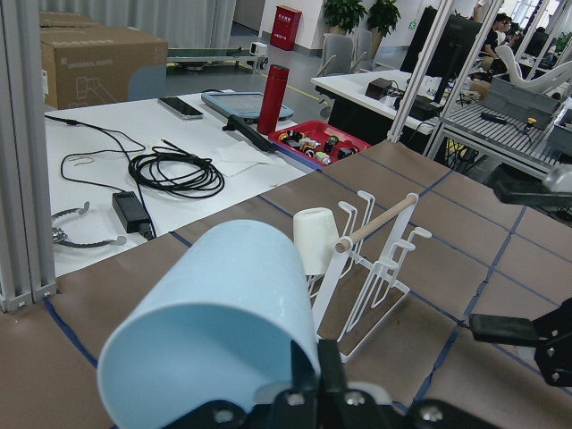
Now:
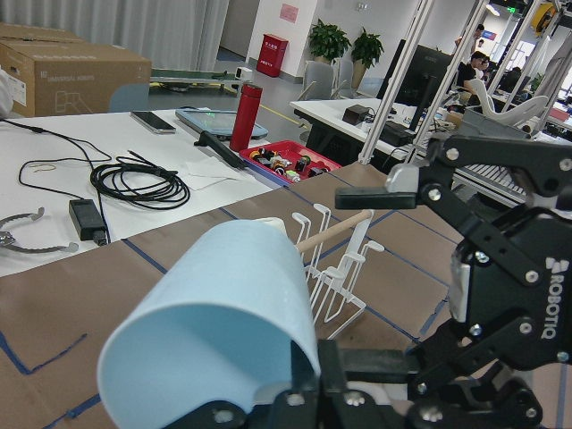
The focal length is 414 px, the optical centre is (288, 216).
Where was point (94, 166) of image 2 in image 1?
[130, 157]
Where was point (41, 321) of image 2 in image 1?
[107, 317]
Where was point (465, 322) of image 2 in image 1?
moved
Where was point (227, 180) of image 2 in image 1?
[259, 164]
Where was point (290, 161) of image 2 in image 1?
[319, 142]
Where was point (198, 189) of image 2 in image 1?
[232, 176]
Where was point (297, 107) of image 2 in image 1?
[318, 84]
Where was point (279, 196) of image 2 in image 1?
[314, 180]
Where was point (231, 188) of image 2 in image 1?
[265, 173]
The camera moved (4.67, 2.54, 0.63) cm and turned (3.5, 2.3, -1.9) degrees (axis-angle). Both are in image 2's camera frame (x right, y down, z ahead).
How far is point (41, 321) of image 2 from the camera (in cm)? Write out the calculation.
Match in image 1: (107, 317)
Lens distortion: small
Without the rotation = (107, 317) rotated by (-3.5, -2.3, 1.9) degrees = (80, 340)
Shift in x = 80 - 41 = 39 px
Pixels from centre = 80 - 288 = -208 px
Depth = (focal length · move right - pixels from centre · move ahead) / shift = (414 · 4.67 - (-208) · 0.63) / 39 = (1933.38 - (-131.04)) / 39 = 2064.42 / 39 = 52.9 cm
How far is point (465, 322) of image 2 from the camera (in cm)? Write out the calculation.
Match in image 1: it moved, so can't triangulate
Depth by eye ≈ 19.3 cm
